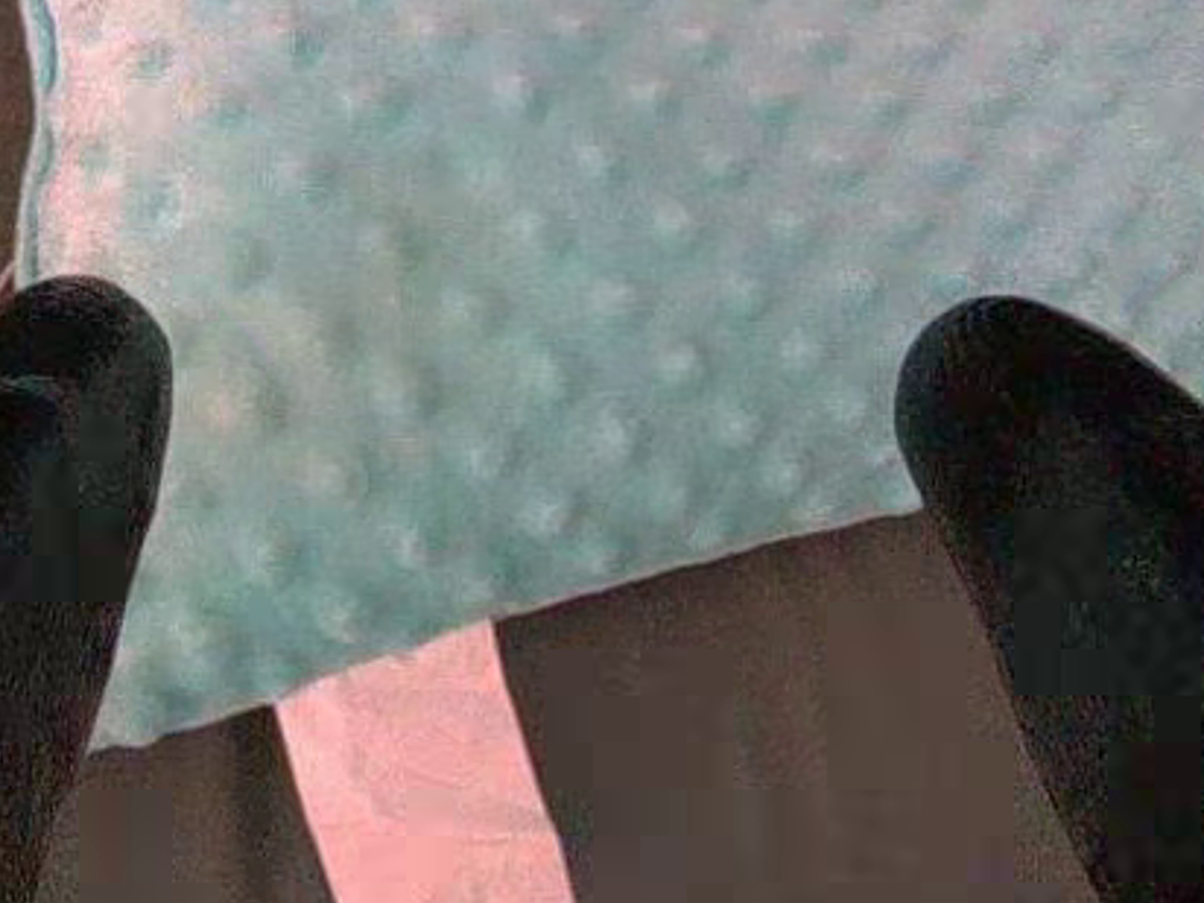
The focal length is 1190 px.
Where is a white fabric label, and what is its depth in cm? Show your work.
Location: (428, 805)
Edges: (314, 837), (530, 765)
Apparent size = √((530 − 314)² + (837 − 765)²) = 228 px
True size ≈ 4.6 cm
Distance from the camera = focal length × true size ÷ apparent size = 1190 × 4.6 ÷ 228 = 24.0 cm
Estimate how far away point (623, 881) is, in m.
0.259
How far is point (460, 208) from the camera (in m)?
0.214
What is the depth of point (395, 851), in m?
0.238
